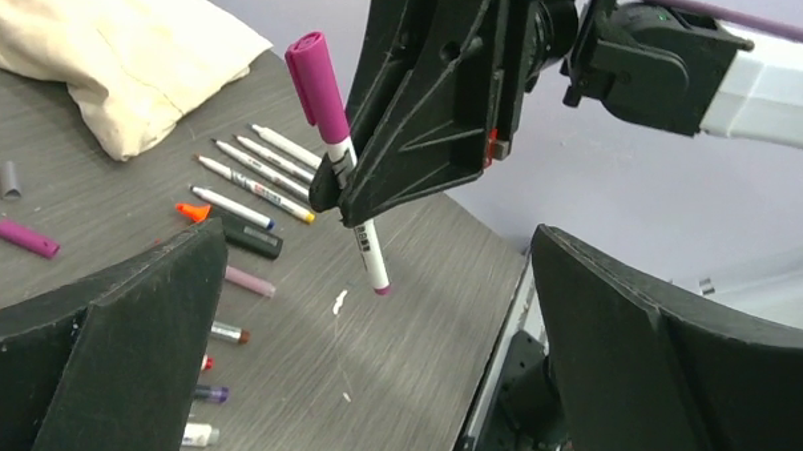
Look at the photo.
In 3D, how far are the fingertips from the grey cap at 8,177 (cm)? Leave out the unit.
37.4
